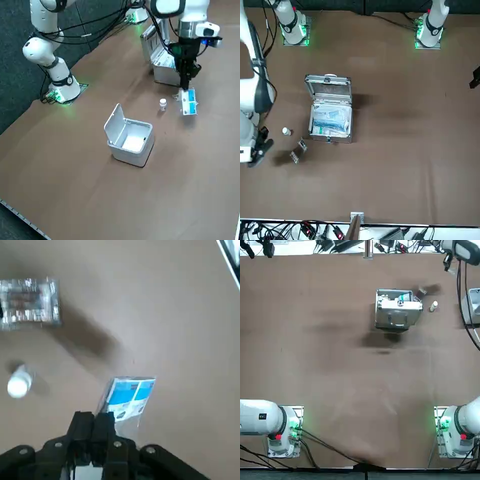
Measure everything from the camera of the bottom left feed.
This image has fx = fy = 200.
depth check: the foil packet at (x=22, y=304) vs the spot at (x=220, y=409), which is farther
The spot at (x=220, y=409) lies farther out.
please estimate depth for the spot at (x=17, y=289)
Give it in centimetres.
The depth is 28.6 cm.
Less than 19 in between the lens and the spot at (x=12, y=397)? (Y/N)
Y.
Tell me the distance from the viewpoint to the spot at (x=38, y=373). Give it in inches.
Somewhere near 13.2 in.
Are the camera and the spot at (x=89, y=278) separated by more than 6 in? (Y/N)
Y.
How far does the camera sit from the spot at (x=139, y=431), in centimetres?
The spot at (x=139, y=431) sits about 42.0 cm away.
